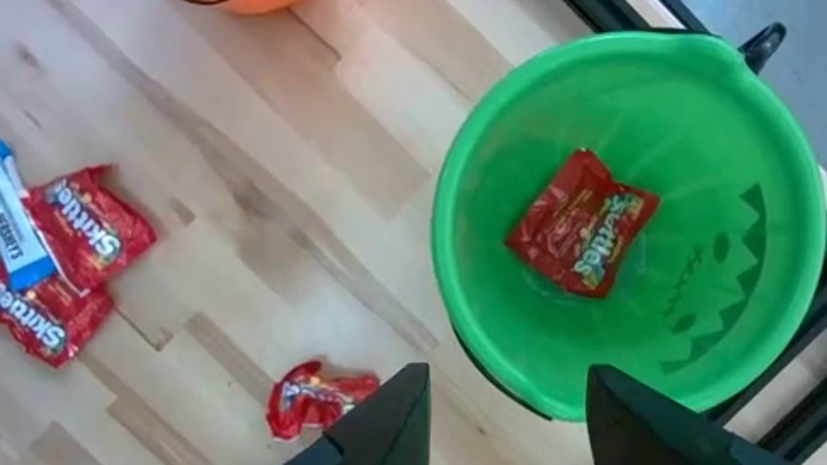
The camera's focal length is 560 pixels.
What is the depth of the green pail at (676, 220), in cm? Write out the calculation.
Actual size: about 16.8 cm
Opposite edges: (430, 244), (825, 206)
Size in pixels = sqrt((825 - 430)^2 + (244 - 206)^2) = 397 px
Depth = focal length * actual size / size in pixels = 560 * 16.8 / 397 = 23.7 cm
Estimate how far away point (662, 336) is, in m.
0.304
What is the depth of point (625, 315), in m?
0.346
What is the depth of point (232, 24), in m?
0.364
